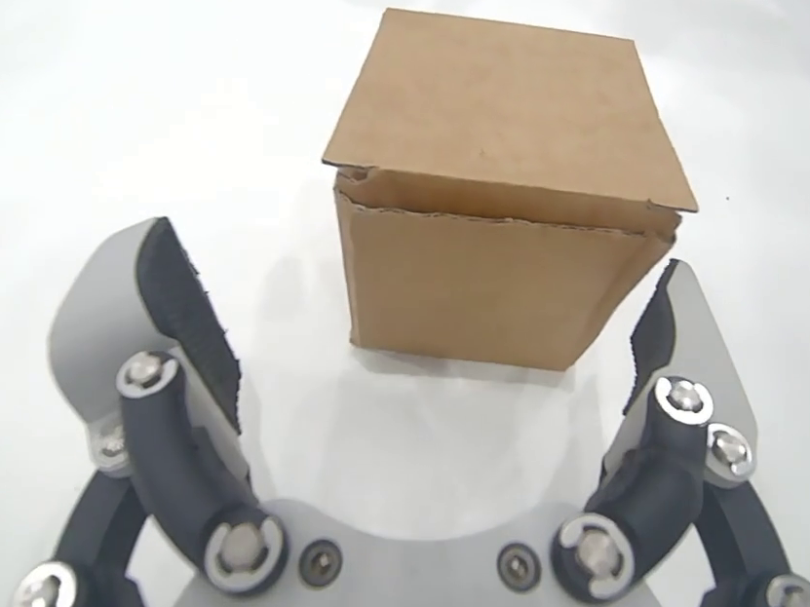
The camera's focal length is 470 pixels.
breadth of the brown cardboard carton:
77 mm
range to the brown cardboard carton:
102 mm
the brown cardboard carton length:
110 mm
